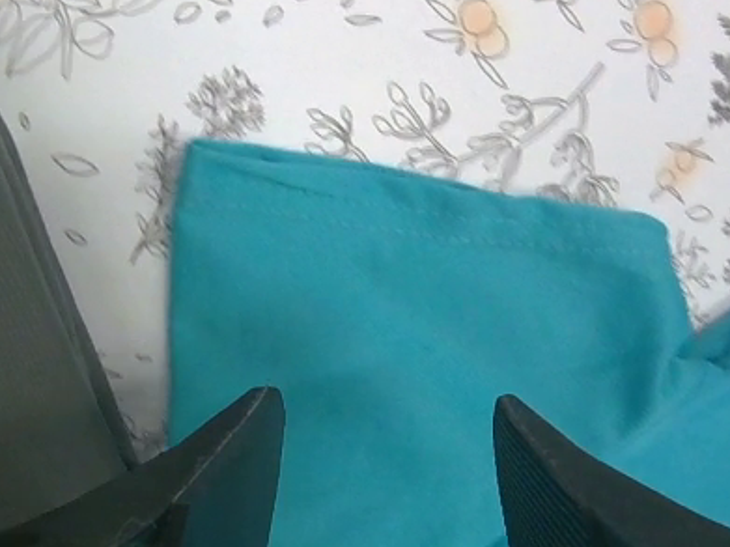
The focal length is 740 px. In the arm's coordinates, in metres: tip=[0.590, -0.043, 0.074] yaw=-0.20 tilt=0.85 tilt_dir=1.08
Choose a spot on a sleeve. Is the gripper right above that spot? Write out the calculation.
Sleeve: pixel (404, 294)
Going straight down, the gripper lands at: (326, 372)
Offset right in the picture ~ 0.021 m
Offset up in the picture ~ 0.021 m
Picture right, in the arm's axes = (cos(yaw), sin(yaw)) = (cos(-0.20), sin(-0.20)) = (0.980, -0.199)
Picture up, in the arm's axes = (-sin(yaw), cos(yaw)) = (0.199, 0.980)
Move = offset right * picture right + offset up * picture up = 0.021 * (0.980, -0.199) + 0.021 * (0.199, 0.980) = (0.025, 0.016) m
Target = tip + move = (0.590, -0.043) + (0.025, 0.016) = (0.615, -0.027) m
Distance to move = sqrt(0.025**2 + 0.016**2) = 0.030 m
Lined up (within 0.02 m)? 0.030 >= 0.02, so no
